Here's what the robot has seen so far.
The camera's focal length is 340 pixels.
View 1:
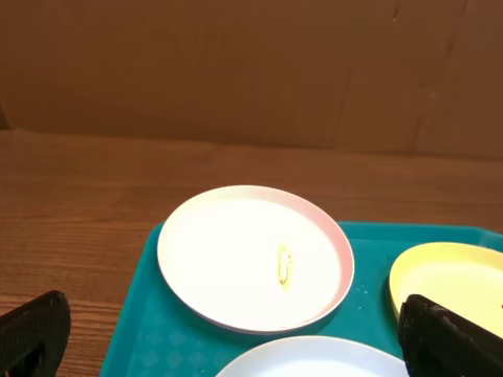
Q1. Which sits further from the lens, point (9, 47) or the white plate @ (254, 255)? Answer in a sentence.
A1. I'd go with point (9, 47).

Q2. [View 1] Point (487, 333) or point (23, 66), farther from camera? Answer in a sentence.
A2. Point (23, 66) is further away.

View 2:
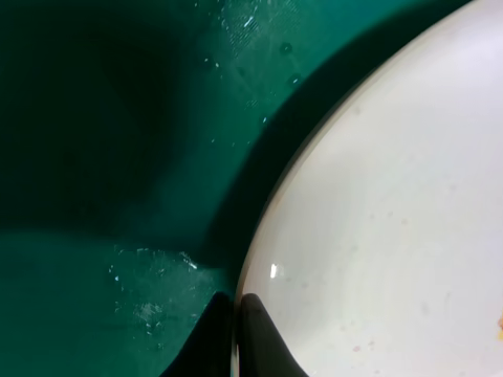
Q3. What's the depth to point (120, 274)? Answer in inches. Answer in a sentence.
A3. It's 3.9 inches away.

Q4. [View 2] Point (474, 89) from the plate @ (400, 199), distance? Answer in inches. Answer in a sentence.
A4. They're about 1.5 inches apart.

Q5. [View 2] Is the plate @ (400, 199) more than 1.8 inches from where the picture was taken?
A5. yes

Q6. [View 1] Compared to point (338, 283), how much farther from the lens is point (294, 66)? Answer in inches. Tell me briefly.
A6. Close to 9.3 inches.

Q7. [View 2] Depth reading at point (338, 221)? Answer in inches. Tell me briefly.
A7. Around 4.2 inches.

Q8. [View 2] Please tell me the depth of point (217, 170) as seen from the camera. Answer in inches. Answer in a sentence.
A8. Its depth is about 3.6 inches.

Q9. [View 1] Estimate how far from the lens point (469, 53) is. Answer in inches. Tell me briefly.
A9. About 21.0 inches.

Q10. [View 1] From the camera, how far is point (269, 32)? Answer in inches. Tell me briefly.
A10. 20.6 inches, roughly.

